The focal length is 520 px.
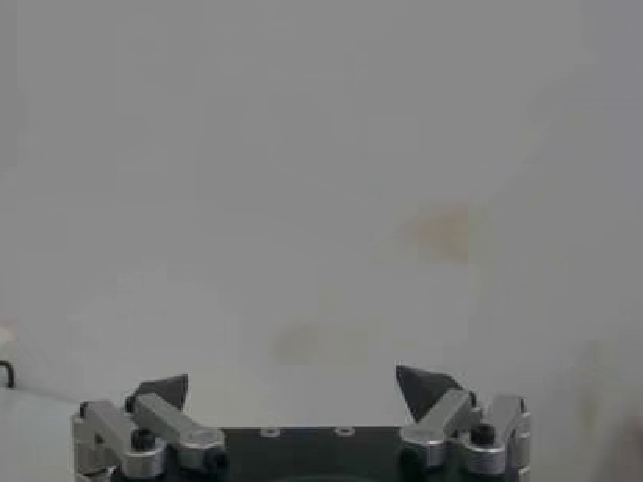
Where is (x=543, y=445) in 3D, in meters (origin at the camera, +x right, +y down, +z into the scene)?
(0.270, 0.251, 0.648)

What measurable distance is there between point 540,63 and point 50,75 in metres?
0.589

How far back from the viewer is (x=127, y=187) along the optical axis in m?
0.634

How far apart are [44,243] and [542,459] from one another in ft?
2.254

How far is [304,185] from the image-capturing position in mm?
615

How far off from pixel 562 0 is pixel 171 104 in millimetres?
457

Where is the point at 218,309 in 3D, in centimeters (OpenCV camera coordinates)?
(-12.9, 8.5, 62.9)

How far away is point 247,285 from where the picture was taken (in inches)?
24.66

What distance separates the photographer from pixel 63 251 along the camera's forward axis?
0.645 meters

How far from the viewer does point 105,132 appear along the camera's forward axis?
2.070ft

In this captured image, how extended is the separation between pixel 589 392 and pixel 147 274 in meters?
0.559

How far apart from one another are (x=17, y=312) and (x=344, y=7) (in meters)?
0.557

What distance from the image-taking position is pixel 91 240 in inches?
25.25

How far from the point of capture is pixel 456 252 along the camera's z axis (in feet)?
2.043

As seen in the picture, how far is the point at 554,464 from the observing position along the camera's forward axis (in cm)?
65.1

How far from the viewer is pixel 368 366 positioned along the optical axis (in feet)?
2.083

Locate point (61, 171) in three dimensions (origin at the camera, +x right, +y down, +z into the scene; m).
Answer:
(-0.336, -0.090, 0.639)

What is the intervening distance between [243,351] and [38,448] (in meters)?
0.253
